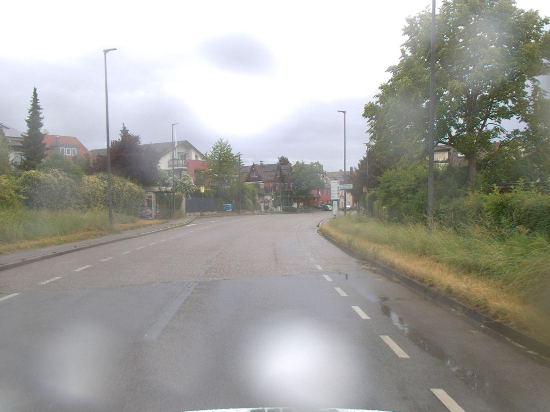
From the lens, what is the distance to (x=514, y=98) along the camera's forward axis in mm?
28173

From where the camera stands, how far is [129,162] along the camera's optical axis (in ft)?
143

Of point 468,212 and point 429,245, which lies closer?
point 429,245

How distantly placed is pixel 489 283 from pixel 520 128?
19747 mm

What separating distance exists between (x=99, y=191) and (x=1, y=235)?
15.5 meters

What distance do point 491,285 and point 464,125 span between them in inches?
695

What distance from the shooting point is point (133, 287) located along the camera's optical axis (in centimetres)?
1010

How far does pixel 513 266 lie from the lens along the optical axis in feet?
26.9

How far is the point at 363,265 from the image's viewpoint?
47.9 feet

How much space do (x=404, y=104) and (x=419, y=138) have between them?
1670mm

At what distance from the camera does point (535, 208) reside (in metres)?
15.6

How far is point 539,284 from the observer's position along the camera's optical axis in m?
6.79

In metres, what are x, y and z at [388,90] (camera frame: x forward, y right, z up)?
(26.43, 5.39, 5.26)

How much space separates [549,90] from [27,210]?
81.1 ft

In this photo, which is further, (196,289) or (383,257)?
(383,257)

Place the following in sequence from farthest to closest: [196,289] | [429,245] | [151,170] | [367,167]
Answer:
[367,167]
[151,170]
[429,245]
[196,289]

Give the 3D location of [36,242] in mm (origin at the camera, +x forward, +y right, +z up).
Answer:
(18476, -7980, -1181)

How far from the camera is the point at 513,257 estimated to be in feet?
27.1

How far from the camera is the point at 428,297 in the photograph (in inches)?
385

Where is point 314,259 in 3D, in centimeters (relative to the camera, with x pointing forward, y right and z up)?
(1634, 116, -148)

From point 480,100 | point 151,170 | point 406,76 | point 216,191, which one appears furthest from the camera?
point 216,191

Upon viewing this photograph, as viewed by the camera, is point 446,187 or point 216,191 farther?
point 216,191

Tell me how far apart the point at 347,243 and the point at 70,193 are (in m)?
16.6
